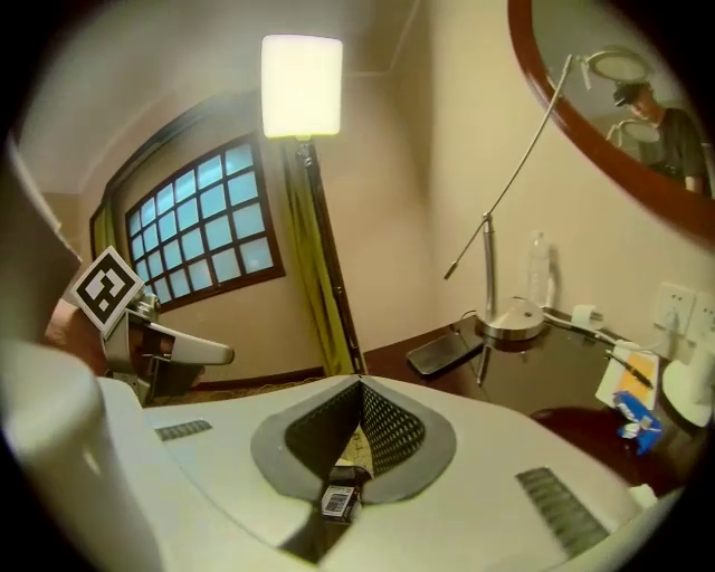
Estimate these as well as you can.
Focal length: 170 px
**Question:** For this photo, is the surface at column 291, row 325 or the surface at column 436, row 227 closer to the camera?
Options: the surface at column 291, row 325 | the surface at column 436, row 227
**Answer:** the surface at column 436, row 227

**Question:** What's the extra depth of the surface at column 412, row 311 beyond the surface at column 439, row 373?
Options: 75.3 cm | 41.9 cm
**Answer:** 75.3 cm

**Question:** Tell me the distance from the viewpoint to the surface at column 277, row 258.
Options: 32.0 cm | 111.0 cm | 17.2 cm | 59.6 cm
**Answer:** 111.0 cm

**Question:** Estimate the distance from the camera to the surface at column 221, row 163.
Options: 174.5 cm | 90.2 cm
**Answer:** 90.2 cm

**Question:** So how far away from us is the surface at column 219, row 220 in this picture?
Options: 55.7 cm | 17.0 cm | 100.6 cm | 30.8 cm
**Answer:** 100.6 cm

